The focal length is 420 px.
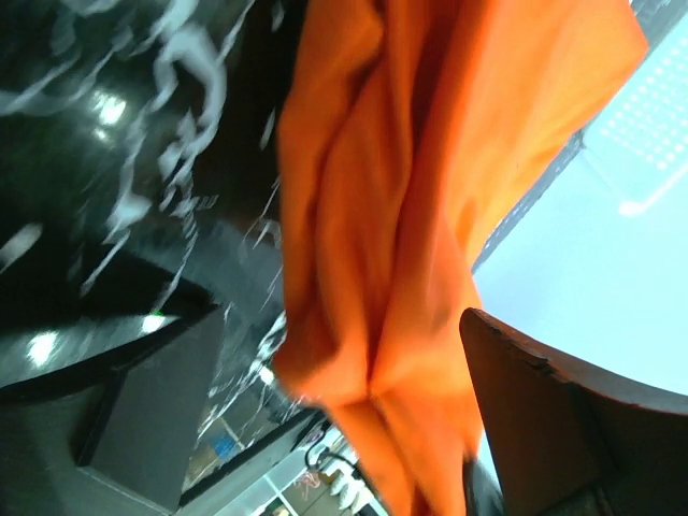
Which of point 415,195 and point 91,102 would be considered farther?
point 415,195

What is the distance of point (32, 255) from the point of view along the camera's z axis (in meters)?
0.08

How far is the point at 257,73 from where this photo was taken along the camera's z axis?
0.305ft

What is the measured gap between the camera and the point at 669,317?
652mm

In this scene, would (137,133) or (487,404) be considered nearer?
(137,133)

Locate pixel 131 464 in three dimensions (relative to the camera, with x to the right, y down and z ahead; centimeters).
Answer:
(-4.6, 4.3, 8.8)

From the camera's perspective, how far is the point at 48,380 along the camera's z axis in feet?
0.26

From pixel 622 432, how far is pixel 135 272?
0.11m

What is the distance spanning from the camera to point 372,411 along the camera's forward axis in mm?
149

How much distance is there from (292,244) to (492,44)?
0.237 feet

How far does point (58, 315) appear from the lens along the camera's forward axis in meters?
0.10

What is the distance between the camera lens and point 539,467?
90mm

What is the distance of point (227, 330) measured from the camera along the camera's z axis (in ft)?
0.57

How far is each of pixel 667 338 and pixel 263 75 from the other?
789 mm

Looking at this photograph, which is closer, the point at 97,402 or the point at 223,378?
the point at 97,402

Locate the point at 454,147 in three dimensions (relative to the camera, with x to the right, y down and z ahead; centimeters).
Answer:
(2.8, -2.9, 10.6)

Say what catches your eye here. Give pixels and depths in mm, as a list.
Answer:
- crumpled orange cloth [387, 215]: 108 mm

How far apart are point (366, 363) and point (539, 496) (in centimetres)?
5.4
